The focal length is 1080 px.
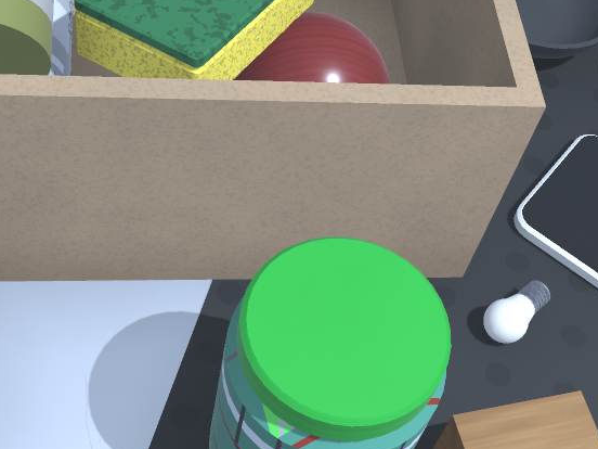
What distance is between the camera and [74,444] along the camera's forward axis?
42.5 centimetres

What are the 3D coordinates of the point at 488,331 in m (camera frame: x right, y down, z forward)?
(0.082, 0.046, 0.470)

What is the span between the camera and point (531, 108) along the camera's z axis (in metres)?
0.396

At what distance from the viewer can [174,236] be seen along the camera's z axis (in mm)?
445

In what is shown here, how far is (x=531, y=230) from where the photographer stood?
50.5cm

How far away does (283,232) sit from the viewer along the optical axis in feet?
1.475

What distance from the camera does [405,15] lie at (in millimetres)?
556

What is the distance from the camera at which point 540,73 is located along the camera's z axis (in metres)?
0.575

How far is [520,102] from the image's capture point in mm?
395

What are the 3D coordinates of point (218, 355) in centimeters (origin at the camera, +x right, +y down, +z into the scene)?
(-3.4, 5.5, 45.5)

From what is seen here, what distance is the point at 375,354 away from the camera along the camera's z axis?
344 mm
